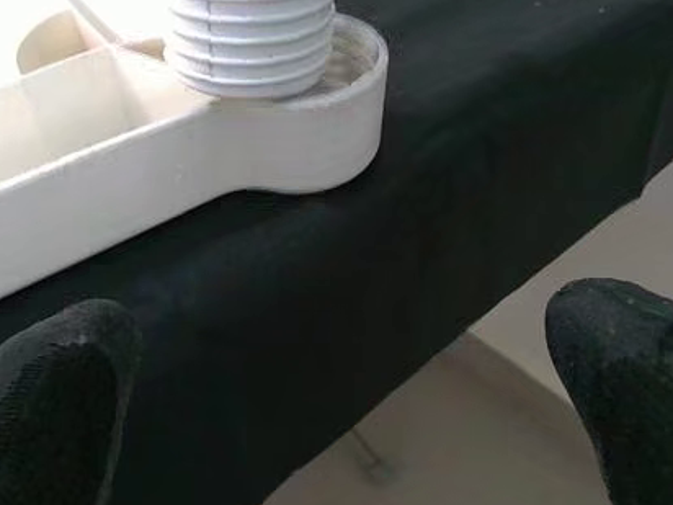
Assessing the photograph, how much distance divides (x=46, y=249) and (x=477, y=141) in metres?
0.164

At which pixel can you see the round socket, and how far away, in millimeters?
(334, 115), 218 millimeters

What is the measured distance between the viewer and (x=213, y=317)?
0.204m

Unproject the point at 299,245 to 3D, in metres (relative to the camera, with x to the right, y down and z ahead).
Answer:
(-0.012, -0.002, 0.220)

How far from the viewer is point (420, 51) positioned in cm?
29.9

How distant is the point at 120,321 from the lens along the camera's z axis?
0.092m

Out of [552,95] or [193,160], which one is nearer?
[193,160]

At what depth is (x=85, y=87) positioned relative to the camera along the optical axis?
8.99 inches

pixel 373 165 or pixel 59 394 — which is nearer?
pixel 59 394

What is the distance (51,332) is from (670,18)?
33.7 centimetres

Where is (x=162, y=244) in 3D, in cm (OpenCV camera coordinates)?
(-5.7, -0.3, 21.7)

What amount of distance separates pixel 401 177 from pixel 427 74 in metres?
0.067

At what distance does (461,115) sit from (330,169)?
0.216 feet

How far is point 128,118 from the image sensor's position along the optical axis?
0.242m

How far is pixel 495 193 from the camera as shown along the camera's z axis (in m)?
0.282

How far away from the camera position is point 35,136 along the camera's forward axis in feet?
0.739

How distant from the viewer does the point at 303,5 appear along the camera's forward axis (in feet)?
0.607

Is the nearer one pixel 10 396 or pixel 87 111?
pixel 10 396
